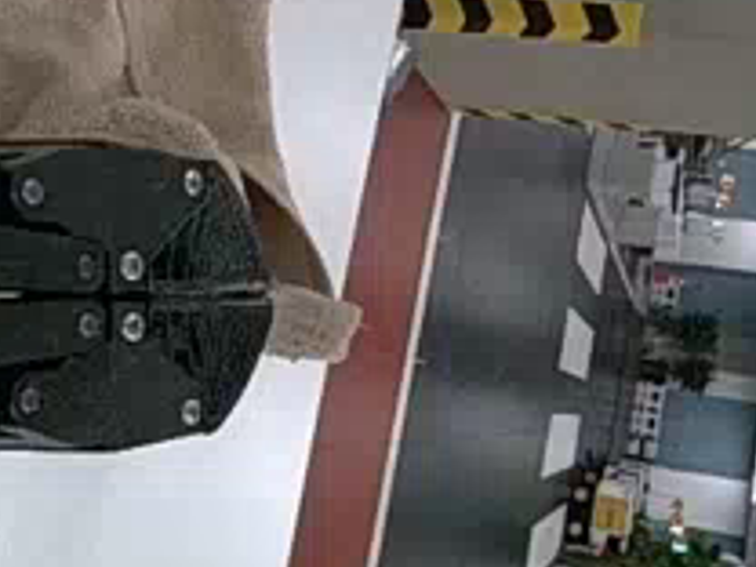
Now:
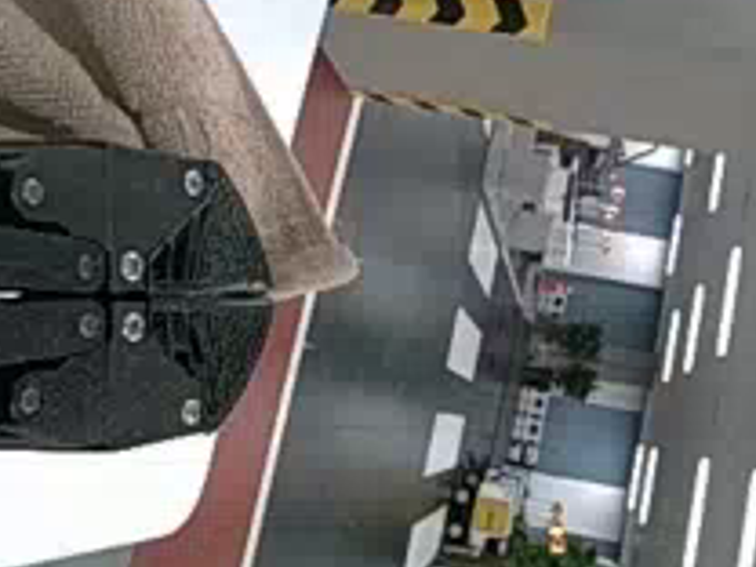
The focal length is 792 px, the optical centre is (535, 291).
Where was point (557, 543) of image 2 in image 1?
[679, 541]
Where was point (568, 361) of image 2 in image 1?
[684, 354]
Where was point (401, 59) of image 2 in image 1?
[495, 75]
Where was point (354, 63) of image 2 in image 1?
[449, 82]
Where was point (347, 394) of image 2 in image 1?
[462, 395]
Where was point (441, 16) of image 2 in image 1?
[531, 30]
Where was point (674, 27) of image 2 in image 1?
out of view
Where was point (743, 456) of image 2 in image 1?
out of view
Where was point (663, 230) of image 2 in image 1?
out of view
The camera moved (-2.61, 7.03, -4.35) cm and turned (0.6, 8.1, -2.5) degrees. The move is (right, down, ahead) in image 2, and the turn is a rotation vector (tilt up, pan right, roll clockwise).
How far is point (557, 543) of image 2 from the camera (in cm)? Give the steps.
Same point in image 1: (679, 541)
Lens distortion: small
Without the rotation = (679, 541) rotated by (-0.6, -8.1, 2.5) degrees = (555, 550)
Disparity in y = 550 - 543 = 7 px, too small to triangulate
Estimated depth ≈ 907.2 cm
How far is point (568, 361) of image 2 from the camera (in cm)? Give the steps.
Same point in image 1: (684, 354)
Lens distortion: small
Without the rotation = (684, 354) rotated by (-0.6, -8.1, 2.5) degrees = (567, 365)
Disparity in y = 365 - 361 = 4 px, too small to triangulate
Estimated depth ≈ 1475.1 cm
